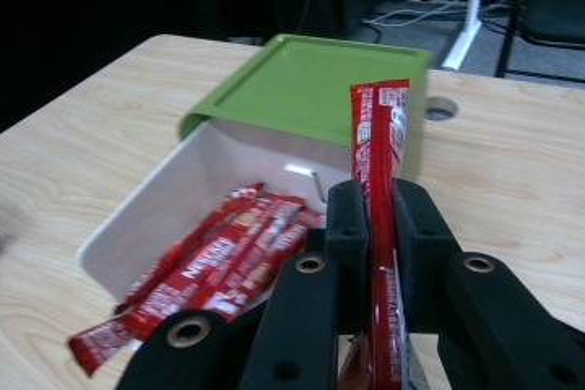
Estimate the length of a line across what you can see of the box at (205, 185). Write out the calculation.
Physical span ≈ 25.8 cm
Endpoints: (83, 268), (409, 49)
Span in pixels = √((409 - 83)² + (268 - 49)²) = 393 px
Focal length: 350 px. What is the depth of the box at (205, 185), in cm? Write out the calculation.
Depth = focal length · physical span / span in pixels = 350 · 25.8 / 393 = 23.0 cm
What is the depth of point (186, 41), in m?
0.630
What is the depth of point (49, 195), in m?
0.393
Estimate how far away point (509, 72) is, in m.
1.472
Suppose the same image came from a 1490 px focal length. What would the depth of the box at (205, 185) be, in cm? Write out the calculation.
Depth = focal length · physical span / span in pixels = 1490 · 25.8 / 393 = 97.8 cm
